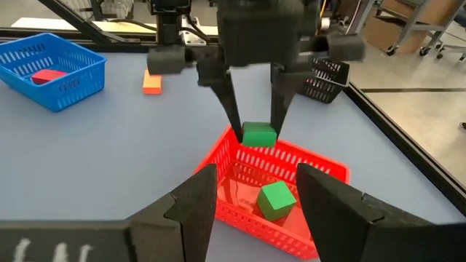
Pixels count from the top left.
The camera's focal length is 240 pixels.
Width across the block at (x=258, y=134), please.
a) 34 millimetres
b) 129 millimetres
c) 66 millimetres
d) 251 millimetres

a)

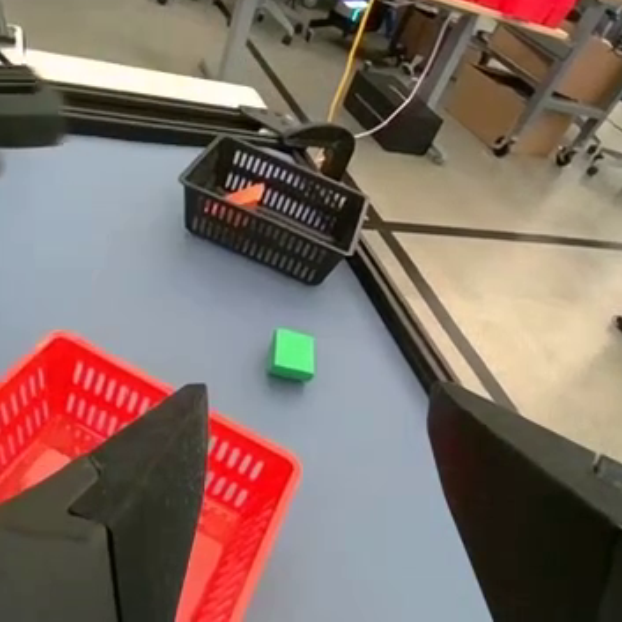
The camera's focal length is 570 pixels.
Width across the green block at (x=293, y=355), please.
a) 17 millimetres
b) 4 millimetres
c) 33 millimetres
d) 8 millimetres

c)

